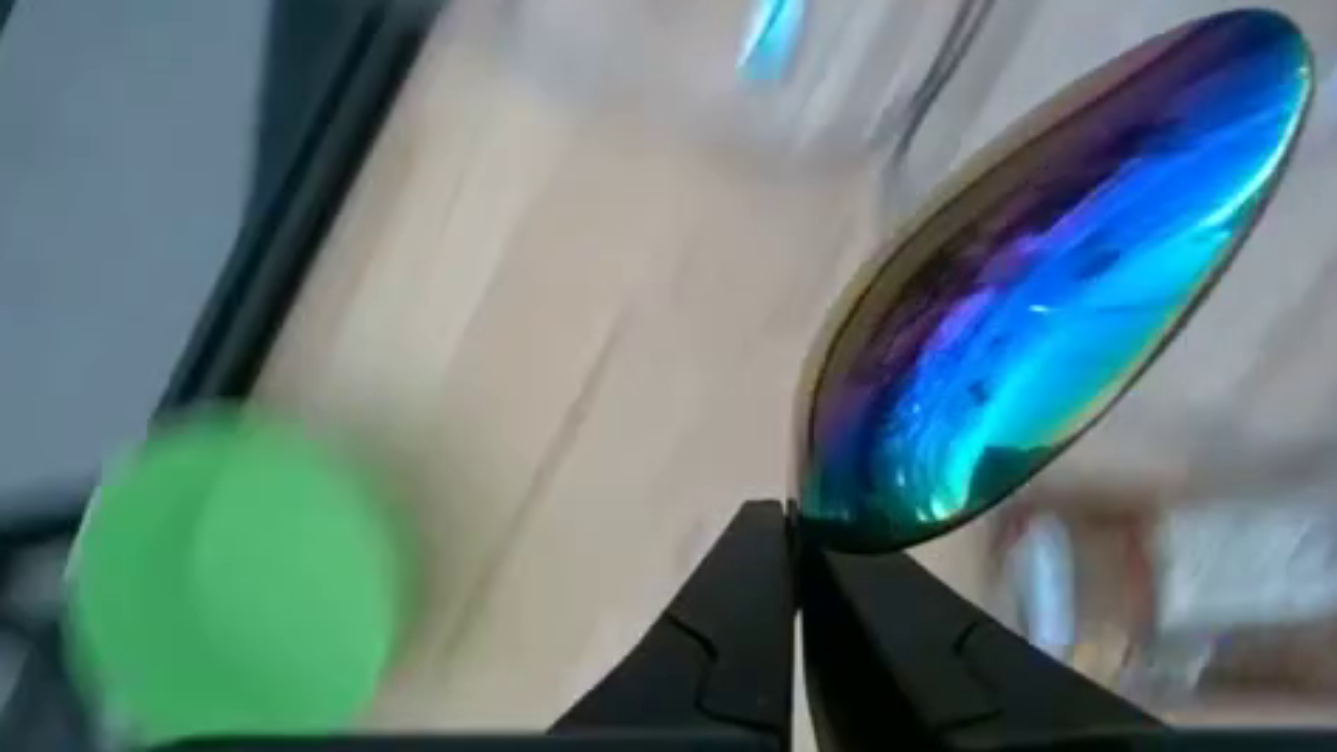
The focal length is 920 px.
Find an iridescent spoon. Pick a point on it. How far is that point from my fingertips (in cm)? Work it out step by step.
Where the fingertips would meet: at (782, 531), depth ≈ 11.0 cm
Iridescent spoon: at (1007, 318), depth ≈ 7.9 cm
Forward = object depth - fingertip depth = 7.9 - 11.0 = -3.1 cm
Right of the fingertips ≈ 1.7 cm
Down from the fingertips ≈ -2.4 cm
Straight-line distance = √(forward² + right² + down²) = √((-3.1)² + 1.7² + (-2.4)²) = 4.3 cm
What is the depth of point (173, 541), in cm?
31.7
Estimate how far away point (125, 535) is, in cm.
30.7
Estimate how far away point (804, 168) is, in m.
0.300
